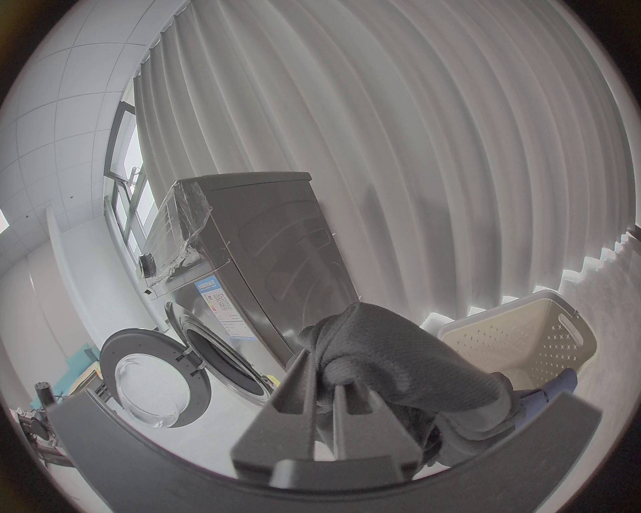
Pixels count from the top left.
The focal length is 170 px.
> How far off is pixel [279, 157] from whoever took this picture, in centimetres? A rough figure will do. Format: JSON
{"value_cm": 64}
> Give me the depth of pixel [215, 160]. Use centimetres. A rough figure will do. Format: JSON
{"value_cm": 69}
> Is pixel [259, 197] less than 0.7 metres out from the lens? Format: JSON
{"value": true}
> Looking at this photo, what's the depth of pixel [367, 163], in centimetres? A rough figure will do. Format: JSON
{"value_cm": 52}
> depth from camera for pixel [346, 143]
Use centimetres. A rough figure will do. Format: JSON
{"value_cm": 54}
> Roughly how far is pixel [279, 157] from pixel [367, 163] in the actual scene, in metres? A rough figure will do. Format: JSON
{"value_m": 0.36}
